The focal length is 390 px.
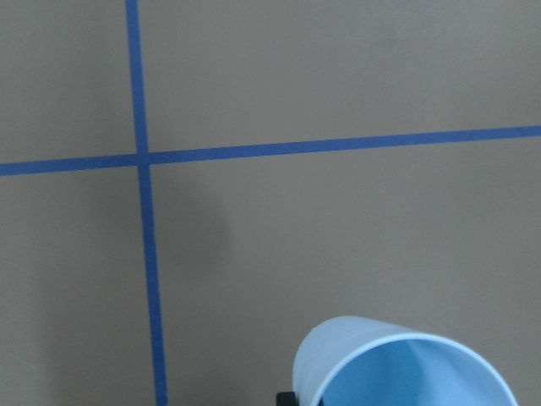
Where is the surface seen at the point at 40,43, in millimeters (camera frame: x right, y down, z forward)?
(-191, -133, 323)

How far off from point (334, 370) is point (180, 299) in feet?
0.61

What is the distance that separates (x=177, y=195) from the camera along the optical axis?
33.4 cm

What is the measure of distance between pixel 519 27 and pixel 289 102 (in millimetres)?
231

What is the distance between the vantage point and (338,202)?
0.35 meters

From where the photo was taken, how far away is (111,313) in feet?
1.08

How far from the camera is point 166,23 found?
0.33 m

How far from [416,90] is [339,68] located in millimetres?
73

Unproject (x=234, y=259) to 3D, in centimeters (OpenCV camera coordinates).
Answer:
(-3.1, 4.7, 33.9)

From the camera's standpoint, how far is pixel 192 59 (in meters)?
0.34

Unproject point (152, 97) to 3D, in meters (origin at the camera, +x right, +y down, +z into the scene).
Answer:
(-0.100, -0.091, 0.332)

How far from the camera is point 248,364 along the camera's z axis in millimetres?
341

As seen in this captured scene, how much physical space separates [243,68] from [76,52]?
5.49 inches

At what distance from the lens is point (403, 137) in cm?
35.3

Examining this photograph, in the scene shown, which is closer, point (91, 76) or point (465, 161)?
point (91, 76)

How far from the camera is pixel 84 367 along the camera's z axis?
1.072 feet

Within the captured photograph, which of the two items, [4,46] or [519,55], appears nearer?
[4,46]

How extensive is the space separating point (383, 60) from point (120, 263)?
0.29 metres

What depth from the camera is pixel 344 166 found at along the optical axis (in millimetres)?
349

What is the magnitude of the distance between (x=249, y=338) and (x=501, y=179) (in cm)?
27.2

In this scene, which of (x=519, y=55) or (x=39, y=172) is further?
(x=519, y=55)
